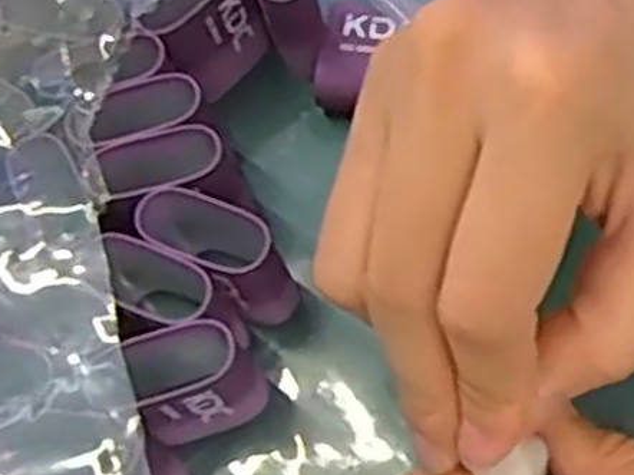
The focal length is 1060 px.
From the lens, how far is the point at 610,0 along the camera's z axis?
0.202m

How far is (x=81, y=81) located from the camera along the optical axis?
0.917 ft

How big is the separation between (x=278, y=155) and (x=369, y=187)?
107 millimetres

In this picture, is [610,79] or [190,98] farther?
[190,98]

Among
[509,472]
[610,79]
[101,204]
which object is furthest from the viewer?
[101,204]

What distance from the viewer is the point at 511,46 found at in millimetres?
186

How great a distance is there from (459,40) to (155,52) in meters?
0.113

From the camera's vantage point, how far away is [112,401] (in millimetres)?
249

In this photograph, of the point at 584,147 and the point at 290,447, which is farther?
the point at 290,447

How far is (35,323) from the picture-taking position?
25.8 centimetres

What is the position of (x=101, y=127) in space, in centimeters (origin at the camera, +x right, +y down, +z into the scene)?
(-5.4, -2.8, 27.4)

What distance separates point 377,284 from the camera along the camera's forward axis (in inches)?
8.07

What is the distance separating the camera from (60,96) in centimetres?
27.9

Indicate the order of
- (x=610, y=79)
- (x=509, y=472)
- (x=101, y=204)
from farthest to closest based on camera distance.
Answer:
(x=101, y=204) > (x=509, y=472) > (x=610, y=79)

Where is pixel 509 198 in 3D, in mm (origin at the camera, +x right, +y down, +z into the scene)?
(34, -7, 186)

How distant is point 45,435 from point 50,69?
0.095 meters

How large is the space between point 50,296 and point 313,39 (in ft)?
0.341

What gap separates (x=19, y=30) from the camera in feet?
0.945

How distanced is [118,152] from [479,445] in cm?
12.0

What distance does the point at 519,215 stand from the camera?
0.186 metres

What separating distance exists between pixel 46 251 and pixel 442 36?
0.118m

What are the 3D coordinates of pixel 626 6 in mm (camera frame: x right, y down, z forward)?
(61, -45, 200)
